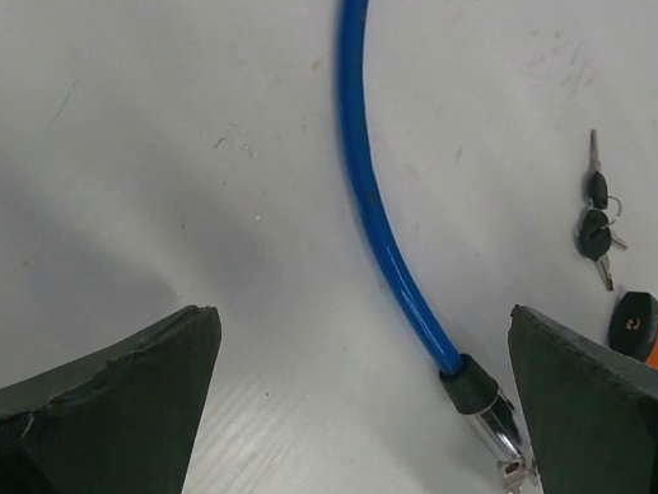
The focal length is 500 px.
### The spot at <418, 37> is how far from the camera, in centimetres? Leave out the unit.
25.7

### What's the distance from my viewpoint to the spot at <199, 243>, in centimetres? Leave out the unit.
19.9

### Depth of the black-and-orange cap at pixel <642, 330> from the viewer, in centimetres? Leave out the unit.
30.5

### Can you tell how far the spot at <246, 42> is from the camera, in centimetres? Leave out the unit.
21.3

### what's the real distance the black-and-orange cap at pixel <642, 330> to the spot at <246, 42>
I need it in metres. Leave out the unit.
0.288

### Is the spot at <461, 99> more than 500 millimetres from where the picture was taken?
No

